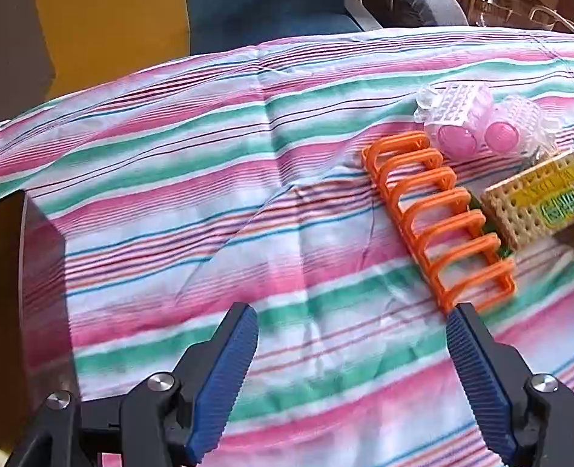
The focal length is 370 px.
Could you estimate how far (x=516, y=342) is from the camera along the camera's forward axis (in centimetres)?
17.5

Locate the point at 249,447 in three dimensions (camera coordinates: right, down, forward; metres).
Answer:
(-0.023, 0.106, 0.165)

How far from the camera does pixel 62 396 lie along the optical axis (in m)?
0.074

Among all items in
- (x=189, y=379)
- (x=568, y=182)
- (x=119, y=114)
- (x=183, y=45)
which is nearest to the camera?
(x=189, y=379)

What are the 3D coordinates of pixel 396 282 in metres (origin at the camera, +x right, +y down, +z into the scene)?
(0.063, 0.029, 0.207)

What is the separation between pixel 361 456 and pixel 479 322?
10.6 centimetres

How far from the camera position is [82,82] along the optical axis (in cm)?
77.9

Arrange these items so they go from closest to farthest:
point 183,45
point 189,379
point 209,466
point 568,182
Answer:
point 189,379
point 209,466
point 568,182
point 183,45

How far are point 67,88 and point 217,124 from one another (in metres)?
0.751

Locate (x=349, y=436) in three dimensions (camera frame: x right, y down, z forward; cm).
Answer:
(2.7, 10.1, 16.3)

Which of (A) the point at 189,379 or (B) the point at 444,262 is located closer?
(A) the point at 189,379

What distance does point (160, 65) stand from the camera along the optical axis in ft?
1.145

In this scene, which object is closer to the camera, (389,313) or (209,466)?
(209,466)

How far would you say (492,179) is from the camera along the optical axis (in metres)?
0.239

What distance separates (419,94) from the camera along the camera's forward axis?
0.856ft

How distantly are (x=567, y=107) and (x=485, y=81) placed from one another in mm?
93

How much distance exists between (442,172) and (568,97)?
22.7 centimetres

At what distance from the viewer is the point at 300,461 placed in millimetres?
159

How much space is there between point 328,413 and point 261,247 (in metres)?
0.105

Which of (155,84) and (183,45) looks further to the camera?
(183,45)

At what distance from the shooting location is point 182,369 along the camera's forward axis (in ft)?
0.289

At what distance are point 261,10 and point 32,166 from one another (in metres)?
0.665

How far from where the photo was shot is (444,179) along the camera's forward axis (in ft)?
0.721
